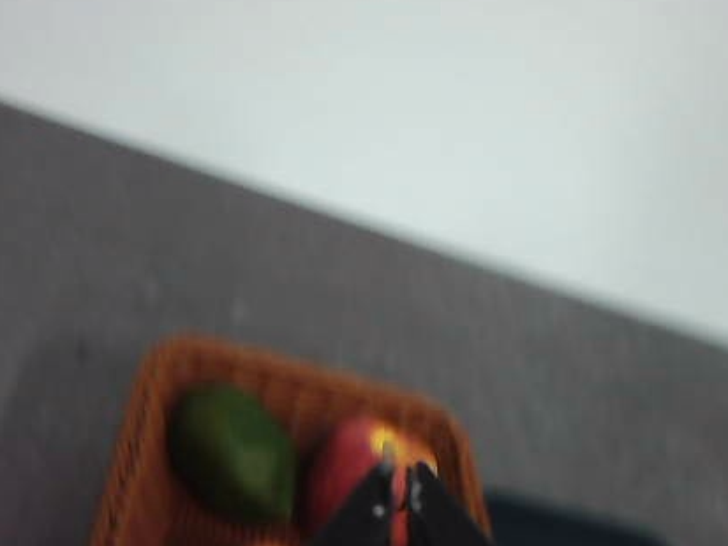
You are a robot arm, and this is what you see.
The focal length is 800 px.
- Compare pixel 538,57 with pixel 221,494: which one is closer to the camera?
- Pixel 221,494.
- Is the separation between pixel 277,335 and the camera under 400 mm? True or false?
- False.
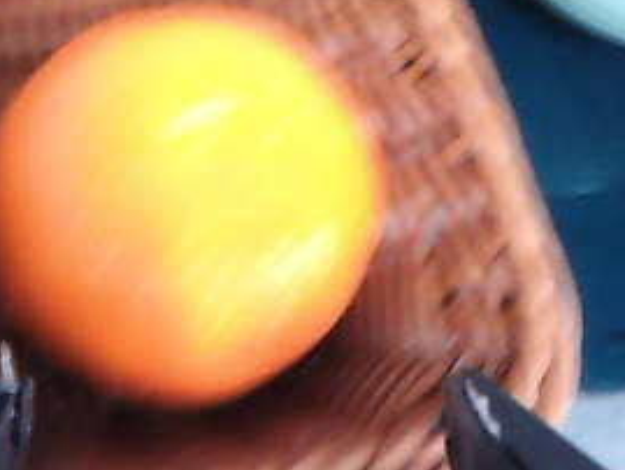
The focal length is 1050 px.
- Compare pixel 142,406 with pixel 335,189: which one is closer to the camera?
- Pixel 335,189.
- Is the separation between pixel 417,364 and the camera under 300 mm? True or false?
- True.
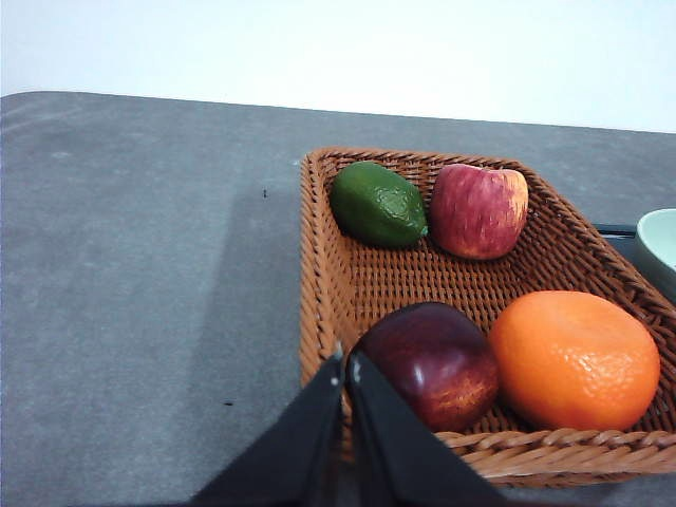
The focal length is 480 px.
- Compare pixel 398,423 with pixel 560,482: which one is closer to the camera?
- Pixel 398,423.
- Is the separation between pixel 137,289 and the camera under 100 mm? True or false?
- False.
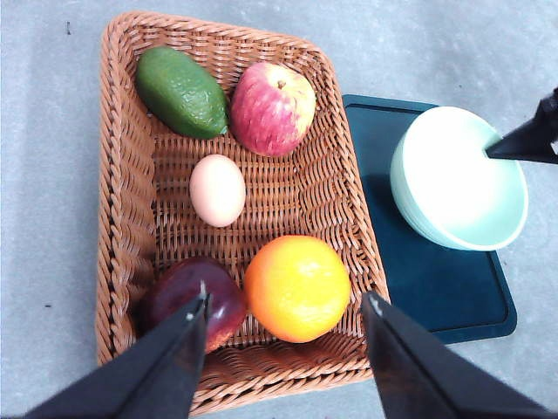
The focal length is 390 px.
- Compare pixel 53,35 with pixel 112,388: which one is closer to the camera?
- Pixel 112,388.
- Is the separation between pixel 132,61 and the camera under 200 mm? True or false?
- False.
